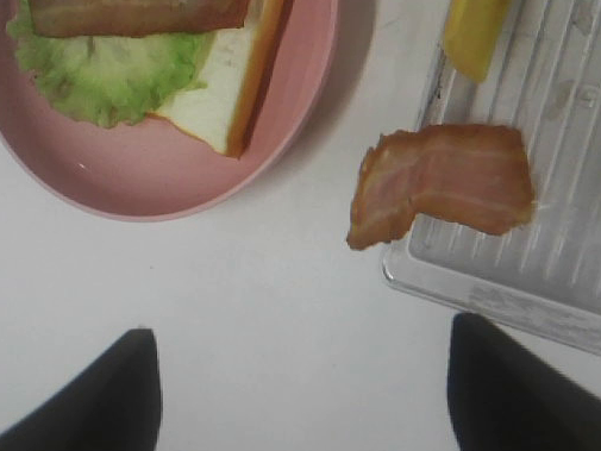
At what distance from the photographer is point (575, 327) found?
0.28 m

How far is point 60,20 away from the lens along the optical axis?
308 millimetres

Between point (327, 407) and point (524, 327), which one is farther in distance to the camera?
point (327, 407)

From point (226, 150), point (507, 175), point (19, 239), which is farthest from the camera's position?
point (19, 239)

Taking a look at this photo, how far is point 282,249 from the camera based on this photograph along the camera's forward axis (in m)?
0.31

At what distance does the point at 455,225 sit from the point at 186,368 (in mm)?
165

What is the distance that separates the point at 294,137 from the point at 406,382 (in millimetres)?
133

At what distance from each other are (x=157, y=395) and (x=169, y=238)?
0.22 meters

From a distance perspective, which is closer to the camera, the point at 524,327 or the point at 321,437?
the point at 524,327

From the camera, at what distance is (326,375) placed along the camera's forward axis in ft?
1.02

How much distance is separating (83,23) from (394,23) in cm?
15.8

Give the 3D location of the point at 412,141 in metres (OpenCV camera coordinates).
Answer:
(0.042, -0.032, 0.223)

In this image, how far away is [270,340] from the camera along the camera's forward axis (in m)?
0.32

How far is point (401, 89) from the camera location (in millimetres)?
293

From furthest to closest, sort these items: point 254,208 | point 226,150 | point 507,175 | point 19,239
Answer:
point 19,239 > point 254,208 > point 226,150 > point 507,175

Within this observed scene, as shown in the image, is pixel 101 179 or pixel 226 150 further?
pixel 101 179

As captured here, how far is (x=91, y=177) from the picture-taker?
12.79 inches

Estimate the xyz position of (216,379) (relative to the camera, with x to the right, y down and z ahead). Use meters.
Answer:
(-0.046, 0.084, 0.328)

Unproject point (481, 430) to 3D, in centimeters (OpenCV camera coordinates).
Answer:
(3.1, 3.5, 10.5)

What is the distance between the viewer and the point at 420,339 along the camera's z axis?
0.974 ft

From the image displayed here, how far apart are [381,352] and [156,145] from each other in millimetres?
162

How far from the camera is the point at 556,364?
0.923 ft

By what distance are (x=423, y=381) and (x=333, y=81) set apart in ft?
0.51
